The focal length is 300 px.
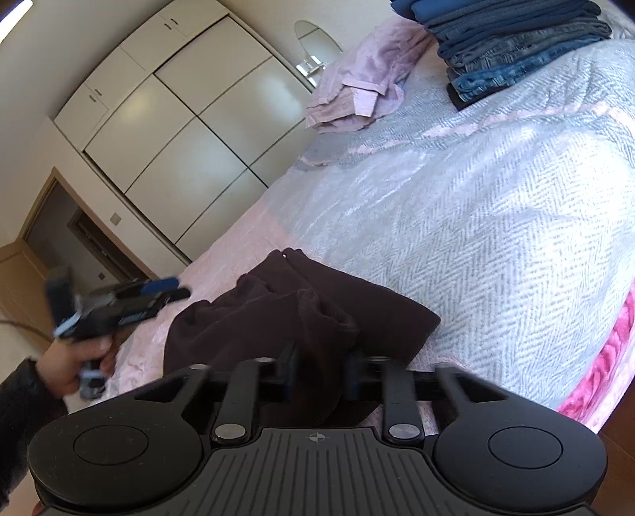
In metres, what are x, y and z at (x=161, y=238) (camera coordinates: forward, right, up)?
(2.327, -1.406, 0.336)

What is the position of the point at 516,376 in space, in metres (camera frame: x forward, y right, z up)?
(0.133, 0.109, -0.056)

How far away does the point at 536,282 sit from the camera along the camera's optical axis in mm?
144

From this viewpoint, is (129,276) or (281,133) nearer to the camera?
(281,133)

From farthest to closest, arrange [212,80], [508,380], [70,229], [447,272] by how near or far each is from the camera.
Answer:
[70,229]
[212,80]
[447,272]
[508,380]

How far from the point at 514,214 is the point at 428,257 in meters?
0.076

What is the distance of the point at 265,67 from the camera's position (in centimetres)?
196.1

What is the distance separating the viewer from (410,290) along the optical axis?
0.216 metres

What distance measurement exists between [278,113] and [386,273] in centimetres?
233.4

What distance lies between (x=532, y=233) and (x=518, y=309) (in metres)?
0.054

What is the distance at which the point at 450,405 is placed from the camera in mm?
66

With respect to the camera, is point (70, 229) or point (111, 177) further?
point (70, 229)

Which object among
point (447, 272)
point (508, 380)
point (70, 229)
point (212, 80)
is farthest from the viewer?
point (70, 229)

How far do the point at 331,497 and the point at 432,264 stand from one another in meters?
0.196

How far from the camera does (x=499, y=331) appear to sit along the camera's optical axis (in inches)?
5.85

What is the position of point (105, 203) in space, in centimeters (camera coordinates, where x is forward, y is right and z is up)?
(208.6, -193.7, 66.4)

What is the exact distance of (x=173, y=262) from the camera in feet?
7.882

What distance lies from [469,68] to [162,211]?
2.515 m

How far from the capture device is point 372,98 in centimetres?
66.2

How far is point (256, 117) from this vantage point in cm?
211.8

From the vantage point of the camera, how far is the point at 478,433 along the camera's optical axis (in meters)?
0.052

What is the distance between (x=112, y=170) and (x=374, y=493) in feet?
9.512

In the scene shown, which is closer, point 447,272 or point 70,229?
point 447,272
